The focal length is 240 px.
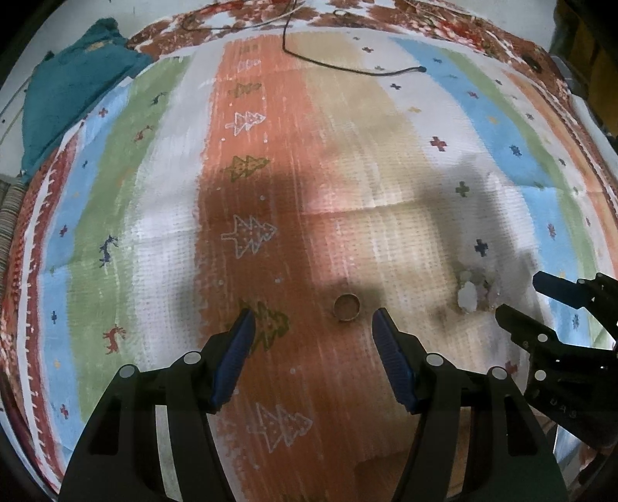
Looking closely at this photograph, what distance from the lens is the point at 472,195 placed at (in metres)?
0.18

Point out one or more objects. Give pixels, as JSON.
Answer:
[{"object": "bracelet", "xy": [473, 290]}, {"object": "black cable", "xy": [350, 69]}, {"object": "gold ring", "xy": [346, 307]}, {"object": "teal cushion", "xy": [73, 96]}]

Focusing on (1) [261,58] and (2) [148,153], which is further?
(1) [261,58]

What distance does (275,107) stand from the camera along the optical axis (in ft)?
0.71

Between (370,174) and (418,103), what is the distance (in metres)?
0.15

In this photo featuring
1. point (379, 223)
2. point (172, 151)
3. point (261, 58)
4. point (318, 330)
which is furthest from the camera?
point (261, 58)

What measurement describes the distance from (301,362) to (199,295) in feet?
0.28

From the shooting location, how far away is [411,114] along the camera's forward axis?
216 mm

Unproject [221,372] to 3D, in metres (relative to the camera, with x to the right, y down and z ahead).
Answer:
(-0.033, 0.042, 0.074)

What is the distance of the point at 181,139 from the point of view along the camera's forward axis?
20.2cm

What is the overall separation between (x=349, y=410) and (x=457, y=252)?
0.14 metres

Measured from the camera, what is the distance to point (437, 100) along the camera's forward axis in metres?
0.23

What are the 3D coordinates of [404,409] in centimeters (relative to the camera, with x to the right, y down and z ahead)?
(6.4, 10.8, 13.0)

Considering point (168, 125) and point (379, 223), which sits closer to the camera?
point (379, 223)

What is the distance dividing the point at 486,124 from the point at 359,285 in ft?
0.96

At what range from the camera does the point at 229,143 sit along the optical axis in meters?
0.20

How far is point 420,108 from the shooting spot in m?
0.22

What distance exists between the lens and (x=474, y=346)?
144mm
